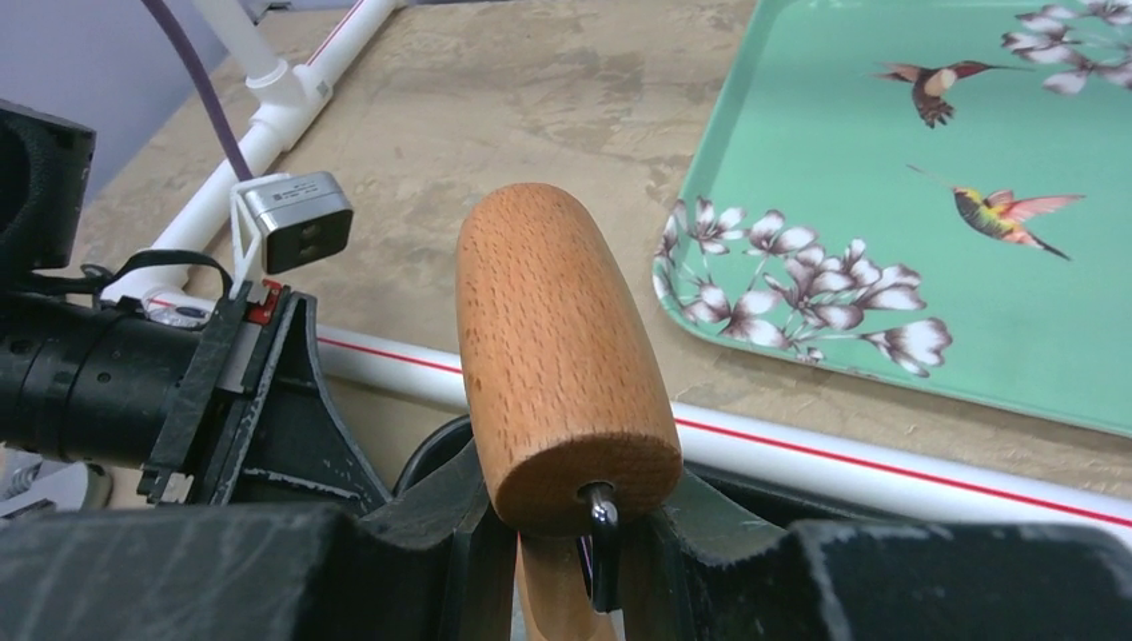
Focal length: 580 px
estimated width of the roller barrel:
28 millimeters.
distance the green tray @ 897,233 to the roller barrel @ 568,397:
266 millimeters.
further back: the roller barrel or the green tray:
The green tray.
